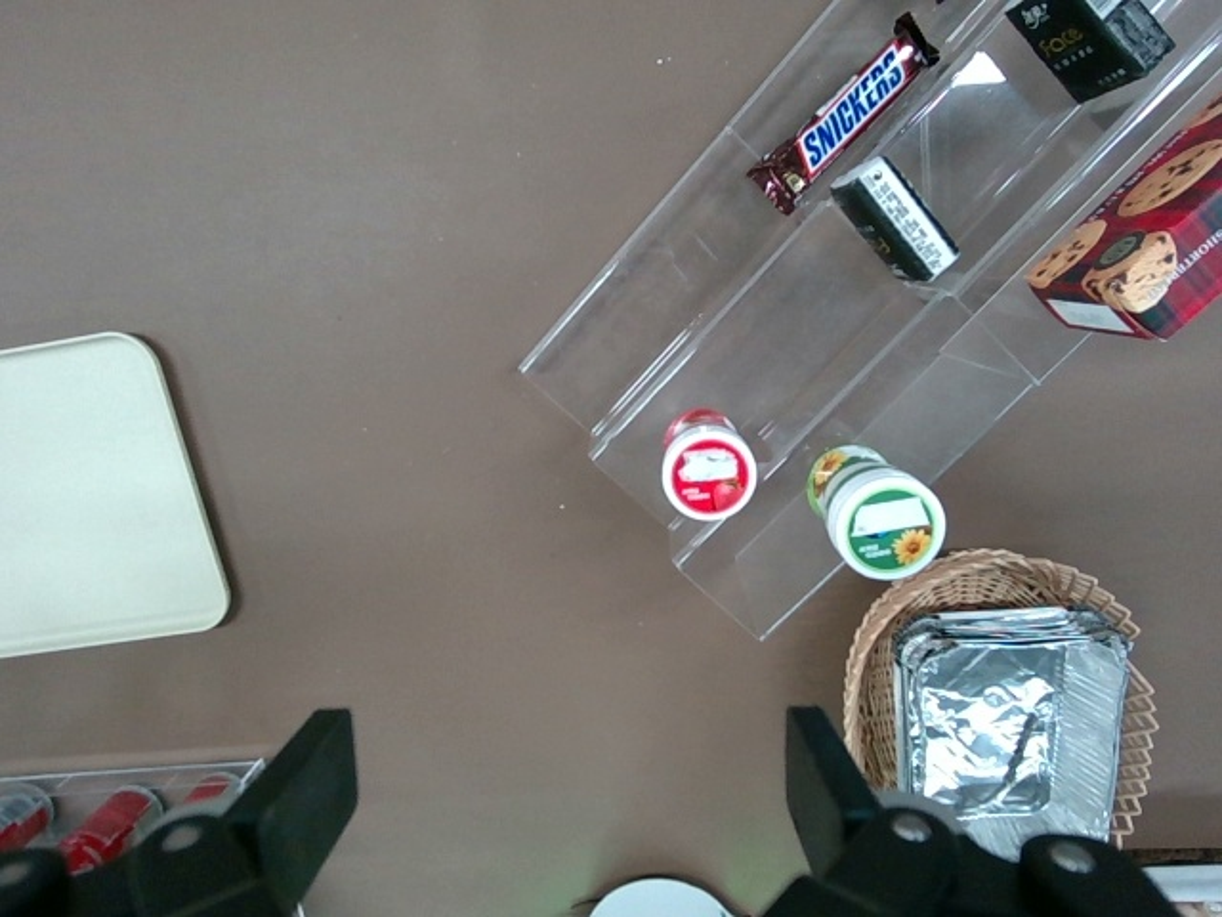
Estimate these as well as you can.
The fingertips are forty-five centimetres off the table.
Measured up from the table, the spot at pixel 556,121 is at zero centimetres.
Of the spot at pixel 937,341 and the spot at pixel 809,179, the spot at pixel 809,179 is lower.
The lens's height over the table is fifty-nine centimetres.
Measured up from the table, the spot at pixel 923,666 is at eight centimetres.
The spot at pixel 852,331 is eight centimetres above the table.
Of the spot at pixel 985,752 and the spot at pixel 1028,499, the spot at pixel 985,752 is higher.
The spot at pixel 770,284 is nine centimetres above the table.
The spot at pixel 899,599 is six centimetres above the table.
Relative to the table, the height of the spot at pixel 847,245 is nine centimetres.
